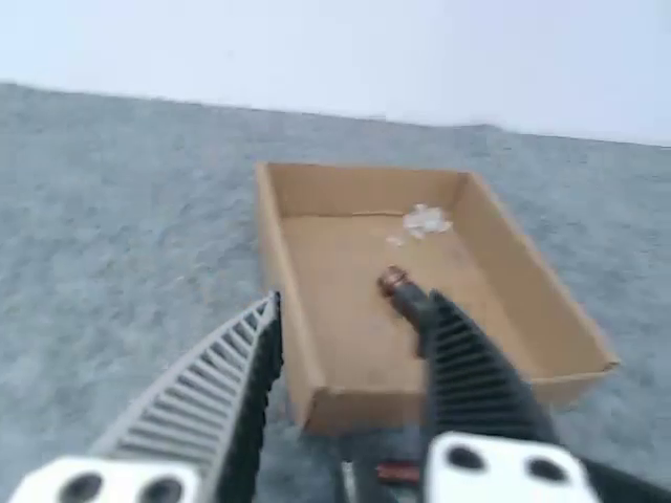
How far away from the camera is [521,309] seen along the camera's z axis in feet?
1.020

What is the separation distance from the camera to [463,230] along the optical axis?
0.371 metres

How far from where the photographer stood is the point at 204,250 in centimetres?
32.0

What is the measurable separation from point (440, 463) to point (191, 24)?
0.436 m

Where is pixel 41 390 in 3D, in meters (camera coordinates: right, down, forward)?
(-0.133, 0.062, 0.216)

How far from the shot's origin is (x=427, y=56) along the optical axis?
0.487 metres

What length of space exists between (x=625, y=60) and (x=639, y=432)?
0.462 m

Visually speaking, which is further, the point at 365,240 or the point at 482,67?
the point at 482,67

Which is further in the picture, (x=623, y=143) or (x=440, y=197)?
(x=623, y=143)

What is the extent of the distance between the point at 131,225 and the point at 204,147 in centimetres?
12.5

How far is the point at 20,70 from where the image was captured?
40.9 cm

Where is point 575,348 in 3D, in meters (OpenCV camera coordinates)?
(0.136, 0.053, 0.268)

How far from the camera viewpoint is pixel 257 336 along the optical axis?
11.0cm

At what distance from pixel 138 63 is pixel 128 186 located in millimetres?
140

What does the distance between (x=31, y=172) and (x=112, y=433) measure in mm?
333

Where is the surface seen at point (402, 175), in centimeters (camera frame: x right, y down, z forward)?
(5.1, -6.0, 35.9)

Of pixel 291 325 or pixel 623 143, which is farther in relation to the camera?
pixel 623 143

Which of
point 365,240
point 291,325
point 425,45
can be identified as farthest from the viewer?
point 425,45

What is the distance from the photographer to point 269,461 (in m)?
0.205

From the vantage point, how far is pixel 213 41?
429mm

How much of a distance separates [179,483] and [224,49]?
43.6 centimetres

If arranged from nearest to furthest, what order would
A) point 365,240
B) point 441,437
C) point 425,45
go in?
1. point 441,437
2. point 365,240
3. point 425,45

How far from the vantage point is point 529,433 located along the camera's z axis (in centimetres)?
8.2
